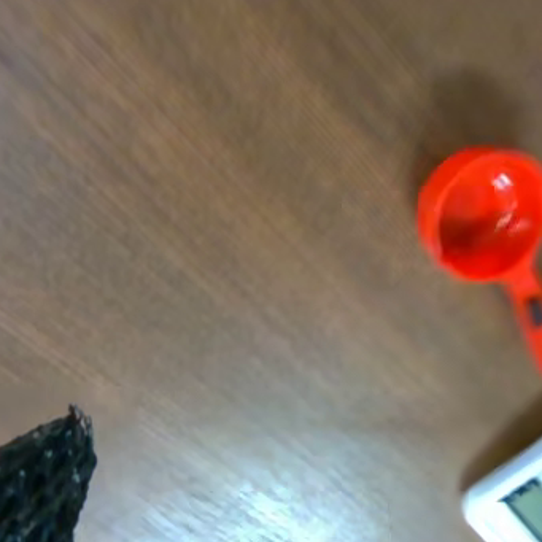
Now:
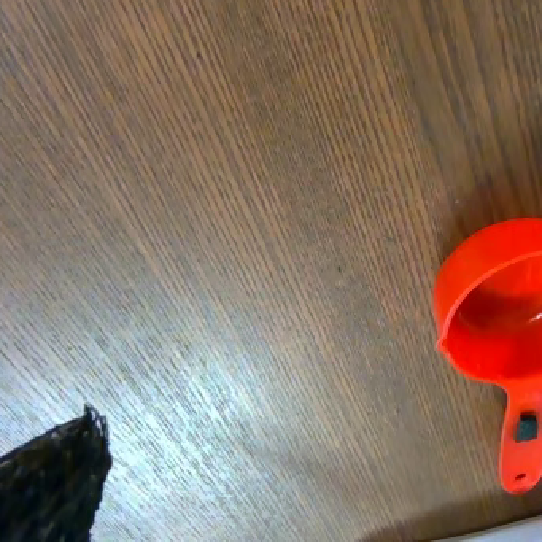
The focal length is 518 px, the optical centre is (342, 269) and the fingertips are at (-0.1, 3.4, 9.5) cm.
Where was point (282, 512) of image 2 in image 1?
[387, 475]
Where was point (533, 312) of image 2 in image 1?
[496, 221]
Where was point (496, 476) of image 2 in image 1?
[540, 373]
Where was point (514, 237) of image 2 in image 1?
[450, 167]
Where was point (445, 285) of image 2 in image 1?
[421, 223]
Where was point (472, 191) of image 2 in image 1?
[413, 155]
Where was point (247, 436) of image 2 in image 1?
[333, 414]
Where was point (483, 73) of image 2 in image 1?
[386, 76]
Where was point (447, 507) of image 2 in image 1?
[515, 417]
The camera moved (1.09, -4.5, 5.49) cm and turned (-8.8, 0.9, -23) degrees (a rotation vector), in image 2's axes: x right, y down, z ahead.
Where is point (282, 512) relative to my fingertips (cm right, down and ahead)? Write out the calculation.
In image 1: (387, 475)
Lens distortion: small
Corrected for the turn = (387, 475) rotated by (8.8, -0.9, 23) degrees = (312, 389)
Disparity in y = 389 - 512 = -123 px
Pixels from centre = 389 - 269 = 120 px
Depth = (focal length * move down - pixels from centre * move ahead) / disparity = (518 * (-4.5) - 120 * 5.49) / (-123) = (-2331 - 658.8) / (-123) = -2989.8 / (-123) = 24.3 cm
Right of the camera = (x - centre x) * depth / focal length = (282 - 342) * 24.3 / 518 = -2.8 cm
Down from the camera = (y - centre y) * depth / focal length = (512 - 269) * 24.3 / 518 = 11.4 cm
From the fingertips = (right, down, depth) - fingertips = (-2.8, 11.4, 24.3) - (-0.1, 3.4, 9.5) = (-2.7, 8.0, 14.8) cm
Would the fingertips close on that exact spot? no
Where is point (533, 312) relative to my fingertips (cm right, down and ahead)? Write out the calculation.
In image 1: (496, 221)
Lens distortion: small
Corrected for the turn = (496, 221) rotated by (8.8, -0.9, 23) degrees = (512, 206)
Disparity in y = 206 - 312 = -106 px
Pixels from centre = 206 - 269 = -63 px
Depth = (focal length * move down - pixels from centre * move ahead) / disparity = (518 * (-4.5) - (-63) * 5.49) / (-106) = (-2331 - (-345.87)) / (-106) = -1985.13 / (-106) = 18.7 cm
Right of the camera = (x - centre x) * depth / focal length = (533 - 342) * 18.7 / 518 = 6.9 cm
Down from the camera = (y - centre y) * depth / focal length = (312 - 269) * 18.7 / 518 = 1.6 cm
From the fingertips = (right, down, depth) - fingertips = (6.9, 1.6, 18.7) - (-0.1, 3.4, 9.5) = (7.0, -1.8, 9.2) cm
Would the fingertips close on that exact spot? no
